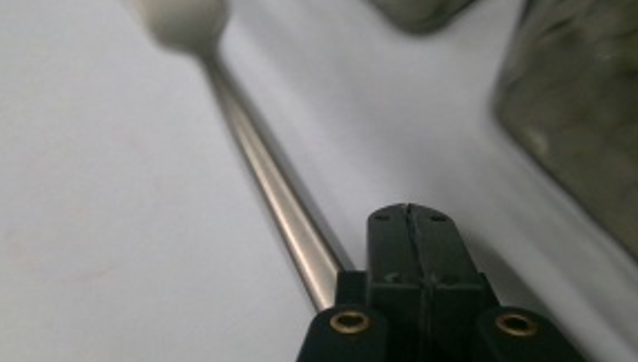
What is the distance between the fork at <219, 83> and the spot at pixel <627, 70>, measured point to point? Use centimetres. About 9.5 centimeters apart.
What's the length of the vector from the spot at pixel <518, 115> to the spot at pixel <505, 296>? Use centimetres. That's roughly 4.1 centimeters.
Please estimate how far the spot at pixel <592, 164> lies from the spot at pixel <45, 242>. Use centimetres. Best guess: 12.8 centimeters.
